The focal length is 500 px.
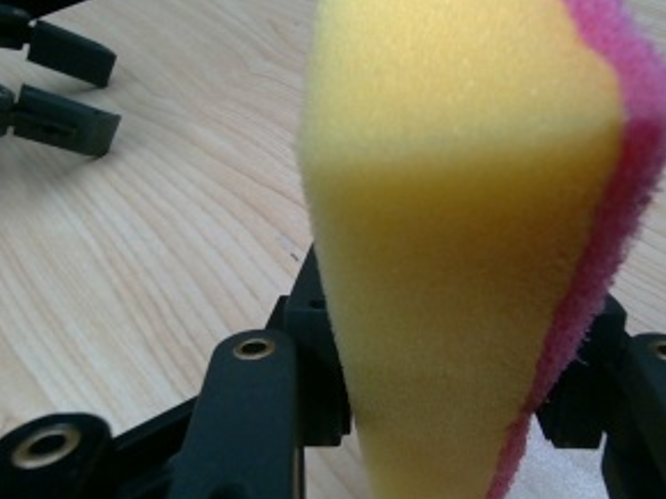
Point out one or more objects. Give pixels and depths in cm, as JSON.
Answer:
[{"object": "yellow sponge", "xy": [458, 243], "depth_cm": 4.0}]

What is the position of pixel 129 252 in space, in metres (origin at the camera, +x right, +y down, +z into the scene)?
(-0.083, 0.001, 0.218)

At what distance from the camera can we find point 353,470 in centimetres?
14.2

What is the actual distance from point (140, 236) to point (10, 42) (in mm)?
155

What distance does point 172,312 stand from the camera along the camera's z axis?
19.2 centimetres

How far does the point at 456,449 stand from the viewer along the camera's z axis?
2.81 inches

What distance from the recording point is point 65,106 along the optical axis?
242mm

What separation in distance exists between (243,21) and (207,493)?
35.7cm

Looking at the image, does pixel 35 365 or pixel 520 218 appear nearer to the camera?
pixel 520 218

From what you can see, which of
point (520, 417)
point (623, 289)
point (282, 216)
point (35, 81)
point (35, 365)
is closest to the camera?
point (520, 417)

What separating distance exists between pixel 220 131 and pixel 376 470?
0.22 meters

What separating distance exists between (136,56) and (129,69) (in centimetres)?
1.8

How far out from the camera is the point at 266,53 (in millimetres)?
318

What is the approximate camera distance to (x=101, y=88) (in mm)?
320

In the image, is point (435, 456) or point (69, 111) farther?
point (69, 111)

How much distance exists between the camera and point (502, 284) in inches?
1.68

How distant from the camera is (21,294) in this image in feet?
0.69

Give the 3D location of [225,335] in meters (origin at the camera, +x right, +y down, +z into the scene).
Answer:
(-0.037, 0.030, 0.181)
